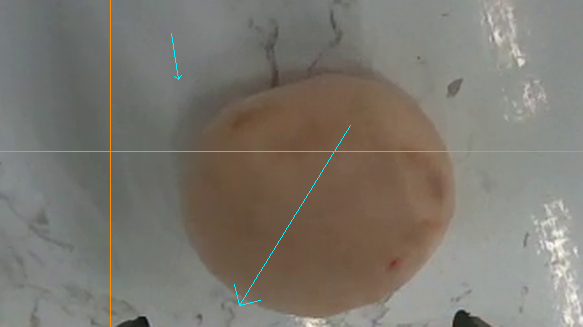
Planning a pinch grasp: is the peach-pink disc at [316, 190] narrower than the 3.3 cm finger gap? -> No
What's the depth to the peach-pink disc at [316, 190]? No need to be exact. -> It's roughly 14 cm from the lens.
